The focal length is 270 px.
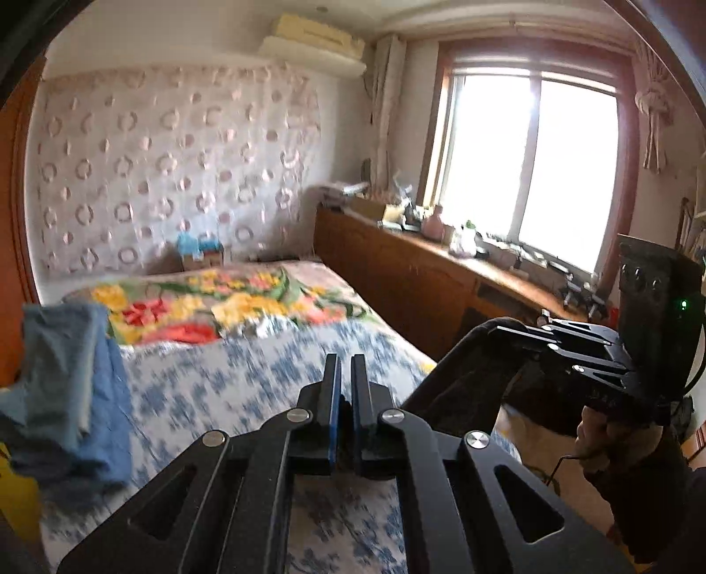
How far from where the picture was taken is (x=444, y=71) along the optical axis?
58.00 inches

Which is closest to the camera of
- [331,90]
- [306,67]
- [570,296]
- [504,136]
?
[570,296]

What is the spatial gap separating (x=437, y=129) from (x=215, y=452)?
2.19 meters

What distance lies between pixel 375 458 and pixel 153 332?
3.112 ft

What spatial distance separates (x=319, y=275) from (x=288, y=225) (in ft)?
2.76

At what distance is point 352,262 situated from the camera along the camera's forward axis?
79.85 inches

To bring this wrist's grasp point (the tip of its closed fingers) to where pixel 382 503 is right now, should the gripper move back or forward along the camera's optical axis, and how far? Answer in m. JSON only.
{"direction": "forward", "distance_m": 0.119}

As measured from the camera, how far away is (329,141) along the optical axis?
2016mm

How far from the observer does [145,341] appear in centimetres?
69.2

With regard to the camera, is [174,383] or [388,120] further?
[388,120]

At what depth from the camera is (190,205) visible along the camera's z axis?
1646 millimetres

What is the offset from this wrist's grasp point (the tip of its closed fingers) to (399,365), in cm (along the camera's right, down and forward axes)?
(10.4, 9.8, 37.3)

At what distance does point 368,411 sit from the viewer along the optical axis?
0.261ft

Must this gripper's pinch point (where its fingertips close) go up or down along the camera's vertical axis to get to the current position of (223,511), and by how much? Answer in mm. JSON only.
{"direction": "down", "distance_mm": 18}

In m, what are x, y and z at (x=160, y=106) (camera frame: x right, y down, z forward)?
(-1.235, -1.263, 1.158)

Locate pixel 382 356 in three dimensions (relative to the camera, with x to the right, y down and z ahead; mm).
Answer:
(72, 117, 519)

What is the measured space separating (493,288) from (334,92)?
1.94 metres

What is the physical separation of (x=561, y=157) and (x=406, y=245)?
3.969ft

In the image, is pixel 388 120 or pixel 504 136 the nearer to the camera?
pixel 504 136

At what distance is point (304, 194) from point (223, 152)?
2.497 feet

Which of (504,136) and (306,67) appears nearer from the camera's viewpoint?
(504,136)

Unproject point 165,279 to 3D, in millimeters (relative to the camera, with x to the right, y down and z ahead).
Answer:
(-862, -81, 1095)

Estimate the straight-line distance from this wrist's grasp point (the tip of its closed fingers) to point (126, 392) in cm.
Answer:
37.1

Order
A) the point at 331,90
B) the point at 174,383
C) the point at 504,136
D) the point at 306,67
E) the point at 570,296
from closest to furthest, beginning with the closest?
the point at 174,383 < the point at 570,296 < the point at 504,136 < the point at 306,67 < the point at 331,90

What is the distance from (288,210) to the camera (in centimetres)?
209.7

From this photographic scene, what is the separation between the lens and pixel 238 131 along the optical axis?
62.20 inches

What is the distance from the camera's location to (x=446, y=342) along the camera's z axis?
59.19 inches
